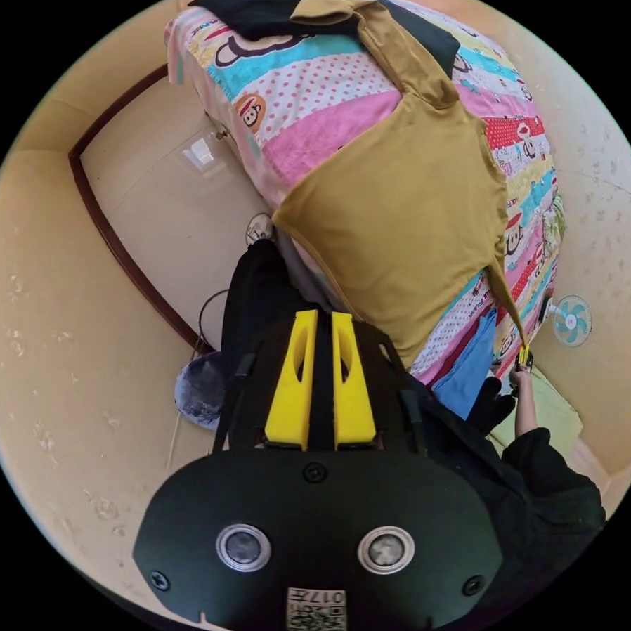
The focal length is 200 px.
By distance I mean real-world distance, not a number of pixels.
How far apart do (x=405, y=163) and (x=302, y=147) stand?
16.8cm

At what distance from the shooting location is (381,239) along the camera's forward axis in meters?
0.286

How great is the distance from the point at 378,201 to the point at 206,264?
0.729 metres

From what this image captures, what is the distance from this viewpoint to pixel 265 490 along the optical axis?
0.041 metres

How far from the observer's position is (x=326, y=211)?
0.873 feet

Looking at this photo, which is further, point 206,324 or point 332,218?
point 206,324

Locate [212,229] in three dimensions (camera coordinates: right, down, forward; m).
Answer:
(-0.413, -0.341, 0.689)

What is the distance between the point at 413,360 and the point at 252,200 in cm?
78.0

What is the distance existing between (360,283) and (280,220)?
0.568 feet

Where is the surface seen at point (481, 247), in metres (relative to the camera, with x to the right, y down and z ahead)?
(0.420, -0.174, 0.378)

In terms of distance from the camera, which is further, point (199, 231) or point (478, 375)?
point (199, 231)

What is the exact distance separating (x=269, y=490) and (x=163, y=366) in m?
0.740

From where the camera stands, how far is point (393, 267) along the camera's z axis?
312mm

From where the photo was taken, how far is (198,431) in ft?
1.627

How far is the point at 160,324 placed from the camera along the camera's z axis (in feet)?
2.190

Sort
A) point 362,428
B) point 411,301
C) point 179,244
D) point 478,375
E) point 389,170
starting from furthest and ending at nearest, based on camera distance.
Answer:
point 179,244
point 478,375
point 411,301
point 389,170
point 362,428

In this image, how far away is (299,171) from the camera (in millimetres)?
239

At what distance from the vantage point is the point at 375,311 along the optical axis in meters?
0.359

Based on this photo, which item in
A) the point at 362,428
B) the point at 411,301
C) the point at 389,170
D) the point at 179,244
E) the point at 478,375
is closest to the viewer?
the point at 362,428

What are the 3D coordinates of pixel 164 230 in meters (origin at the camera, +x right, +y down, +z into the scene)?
(-0.623, -0.348, 0.630)

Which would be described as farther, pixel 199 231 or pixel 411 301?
pixel 199 231

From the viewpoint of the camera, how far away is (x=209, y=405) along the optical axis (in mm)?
454

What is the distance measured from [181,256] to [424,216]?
851mm
